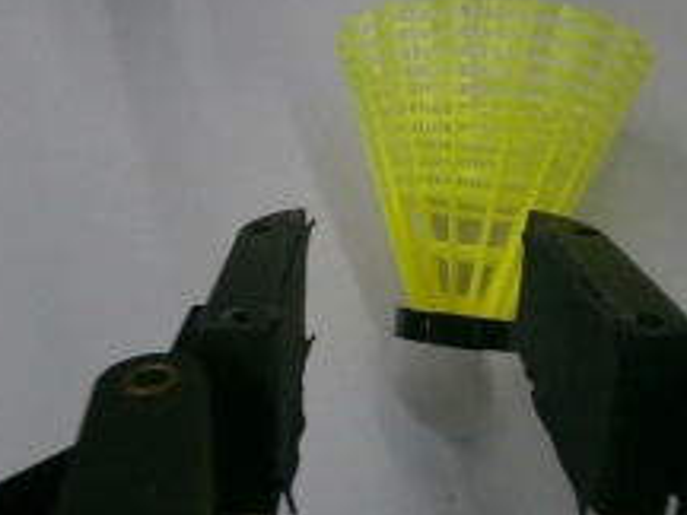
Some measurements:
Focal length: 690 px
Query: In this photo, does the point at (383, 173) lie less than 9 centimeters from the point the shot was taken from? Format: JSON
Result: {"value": false}
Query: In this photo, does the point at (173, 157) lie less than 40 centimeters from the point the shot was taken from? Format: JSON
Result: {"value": true}
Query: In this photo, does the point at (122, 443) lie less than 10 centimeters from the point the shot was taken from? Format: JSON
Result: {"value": true}
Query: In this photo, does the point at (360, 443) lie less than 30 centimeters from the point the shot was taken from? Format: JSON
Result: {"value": true}
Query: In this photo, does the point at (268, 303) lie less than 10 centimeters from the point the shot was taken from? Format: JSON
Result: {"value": true}
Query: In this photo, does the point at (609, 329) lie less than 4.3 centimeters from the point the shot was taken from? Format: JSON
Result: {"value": false}
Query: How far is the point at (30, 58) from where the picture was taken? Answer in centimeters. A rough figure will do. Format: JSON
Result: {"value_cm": 21}
